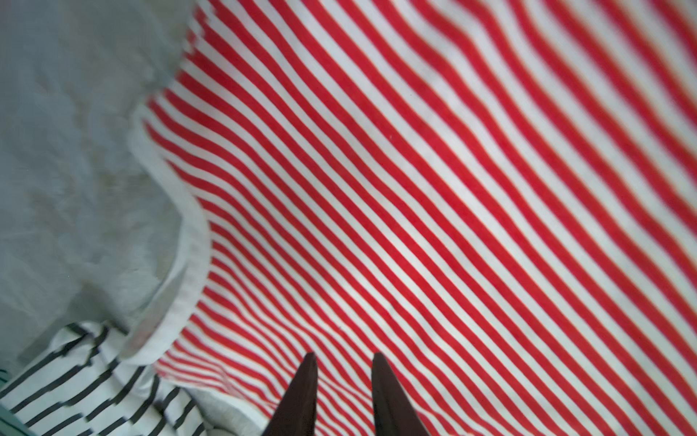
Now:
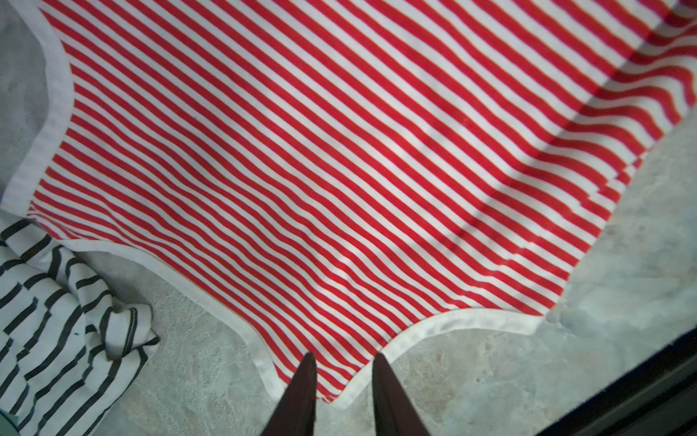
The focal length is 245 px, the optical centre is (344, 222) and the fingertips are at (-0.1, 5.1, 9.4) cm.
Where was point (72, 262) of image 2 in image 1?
[174, 393]
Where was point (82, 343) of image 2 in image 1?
out of view
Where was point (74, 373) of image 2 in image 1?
out of view
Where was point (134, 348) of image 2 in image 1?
out of view
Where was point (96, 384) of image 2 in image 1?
out of view
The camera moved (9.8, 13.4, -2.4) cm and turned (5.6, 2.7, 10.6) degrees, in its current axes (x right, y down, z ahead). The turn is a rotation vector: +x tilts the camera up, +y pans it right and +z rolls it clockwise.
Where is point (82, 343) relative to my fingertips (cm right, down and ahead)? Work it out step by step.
In image 1: out of view, so can't triangulate
Depth by eye: about 20.0 cm
Right of the camera: about -21.5 cm
Down from the camera: about 9.3 cm
Offset = (right, down, depth) - fingertips = (-21.5, 9.3, 20.0) - (-0.1, 5.1, 9.4) = (-21.4, 4.2, 10.6) cm
Between the fingers? no
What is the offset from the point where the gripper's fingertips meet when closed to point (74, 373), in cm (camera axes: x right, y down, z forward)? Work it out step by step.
In image 1: out of view, so can't triangulate
Depth by eye: about 20.7 cm
Right of the camera: about -23.0 cm
Down from the camera: about 11.9 cm
Offset = (right, down, depth) - fingertips = (-23.0, 11.9, 20.7) - (-0.1, 5.1, 9.4) = (-22.9, 6.8, 11.3) cm
Between the fingers? no
